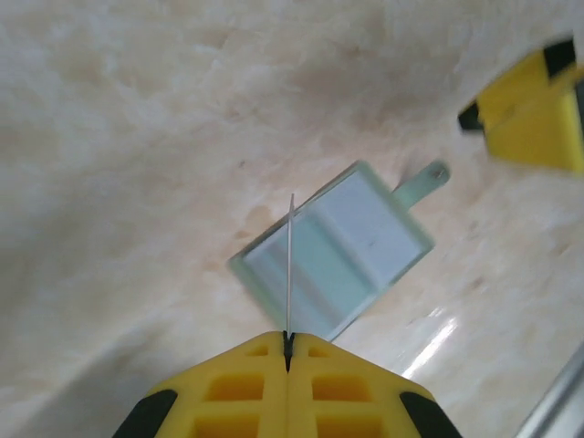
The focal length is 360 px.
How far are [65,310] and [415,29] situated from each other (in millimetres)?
443

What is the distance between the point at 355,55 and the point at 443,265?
9.19 inches

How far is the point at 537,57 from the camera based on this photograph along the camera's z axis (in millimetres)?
224

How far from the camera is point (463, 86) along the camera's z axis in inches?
15.34

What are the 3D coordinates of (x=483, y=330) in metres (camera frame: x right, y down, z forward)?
(0.177, 0.098, 0.319)

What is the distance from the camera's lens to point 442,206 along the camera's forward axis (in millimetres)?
346

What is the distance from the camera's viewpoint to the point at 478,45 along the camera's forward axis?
0.409m

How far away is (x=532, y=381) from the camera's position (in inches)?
12.35

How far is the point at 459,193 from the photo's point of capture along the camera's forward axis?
0.353 meters

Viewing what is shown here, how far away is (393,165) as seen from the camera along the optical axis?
1.148 feet

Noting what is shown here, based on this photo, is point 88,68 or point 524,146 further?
point 88,68

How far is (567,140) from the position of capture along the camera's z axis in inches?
5.32

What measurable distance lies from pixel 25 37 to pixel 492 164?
466 millimetres

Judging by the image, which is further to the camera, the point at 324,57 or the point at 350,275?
the point at 324,57

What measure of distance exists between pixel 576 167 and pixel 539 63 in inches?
5.03

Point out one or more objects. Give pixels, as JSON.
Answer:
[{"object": "thin credit card", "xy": [290, 265]}]

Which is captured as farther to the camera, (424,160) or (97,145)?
(424,160)

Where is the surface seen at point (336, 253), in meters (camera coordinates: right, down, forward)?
(0.043, 0.027, 0.307)
